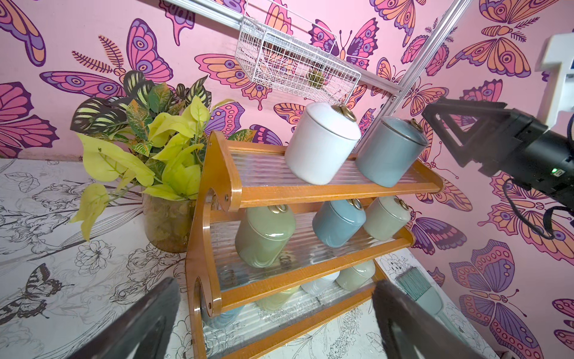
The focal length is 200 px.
Find: distance between gripper tips and the pale blue canister at <388, 152>. Give it in millimeters. Digits only. 274
